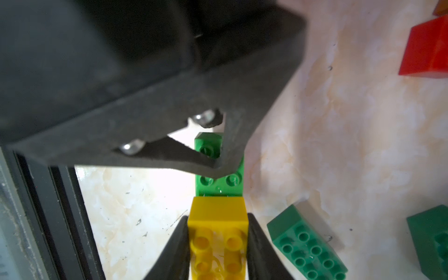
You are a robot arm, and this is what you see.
Along the gripper's axis, how far is the green brick at 217,186 ahead of the jaws? Answer in centimetres.
Answer:
1.3 cm
What is the distance that the fingertips are from the yellow brick at 217,209? Answer in centimetres.
Answer:
1.4 cm
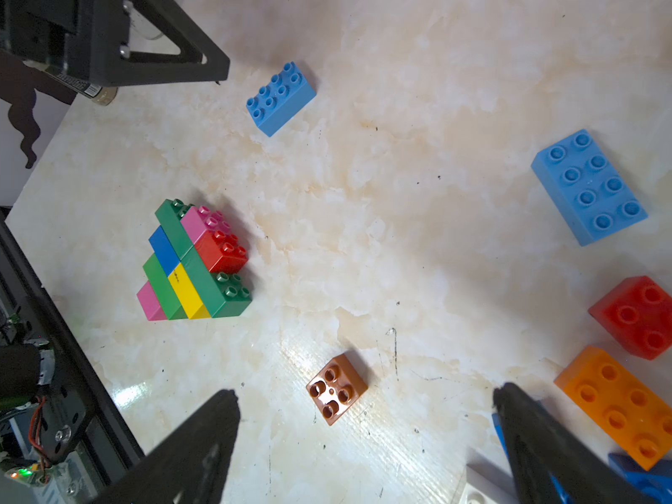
Along the gripper's axis, how far is the red brick at 644,316 ahead of the jaws?
(A) 6.5 cm
(B) 1.6 cm
(C) 3.2 cm
Answer:
A
What is the distance that the fingertips are from the orange brick at 622,408?
(A) 15.4 cm
(B) 22.0 cm
Answer:
A
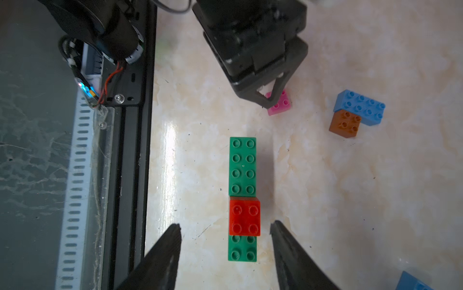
Along the gripper's axis, how far is the red brick at 244,217 ahead of the jaws?
(A) 17.2 cm
(B) 5.1 cm
(C) 11.4 cm
(D) 7.6 cm
Answer:
B
